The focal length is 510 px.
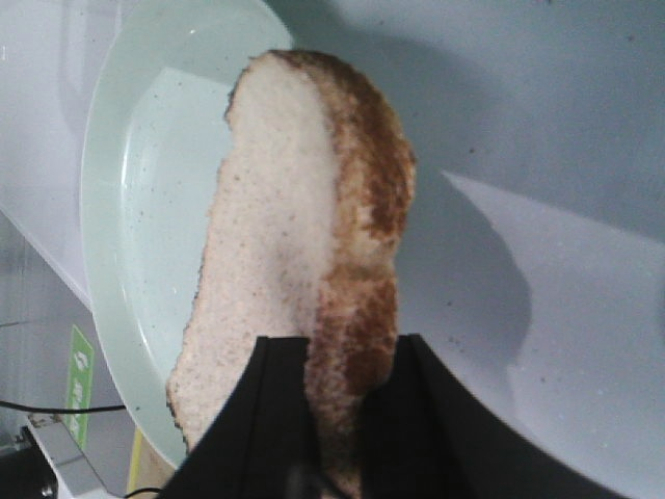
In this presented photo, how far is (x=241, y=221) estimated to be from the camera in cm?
15.8

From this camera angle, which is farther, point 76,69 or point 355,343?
point 76,69

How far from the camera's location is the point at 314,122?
0.357 ft

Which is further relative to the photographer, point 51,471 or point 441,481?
point 51,471

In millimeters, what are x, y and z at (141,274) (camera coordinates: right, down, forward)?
(-94, 19, 256)

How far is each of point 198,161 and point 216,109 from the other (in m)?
0.024

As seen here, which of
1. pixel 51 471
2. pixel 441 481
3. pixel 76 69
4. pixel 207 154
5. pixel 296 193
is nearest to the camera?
pixel 441 481

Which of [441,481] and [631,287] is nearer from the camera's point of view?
[441,481]

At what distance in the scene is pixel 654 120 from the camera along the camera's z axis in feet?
0.343

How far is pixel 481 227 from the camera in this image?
13.2 cm

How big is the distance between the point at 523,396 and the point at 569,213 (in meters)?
0.046

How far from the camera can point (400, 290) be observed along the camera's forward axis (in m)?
0.151

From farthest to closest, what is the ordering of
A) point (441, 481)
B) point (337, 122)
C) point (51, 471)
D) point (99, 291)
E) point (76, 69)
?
point (51, 471)
point (76, 69)
point (99, 291)
point (337, 122)
point (441, 481)

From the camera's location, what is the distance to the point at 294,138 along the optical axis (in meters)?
0.120

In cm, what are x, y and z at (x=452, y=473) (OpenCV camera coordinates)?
(1.8, 3.4, 7.5)

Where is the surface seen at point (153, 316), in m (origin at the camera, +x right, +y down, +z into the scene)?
(-0.086, 0.039, 0.251)

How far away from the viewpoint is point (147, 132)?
24.2 centimetres

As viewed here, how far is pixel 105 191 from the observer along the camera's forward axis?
25.9 cm

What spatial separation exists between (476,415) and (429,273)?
0.207 ft

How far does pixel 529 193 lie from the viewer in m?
0.123

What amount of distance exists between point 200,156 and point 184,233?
36 millimetres

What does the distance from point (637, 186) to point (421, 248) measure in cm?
5.5

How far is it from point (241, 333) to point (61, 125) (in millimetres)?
255
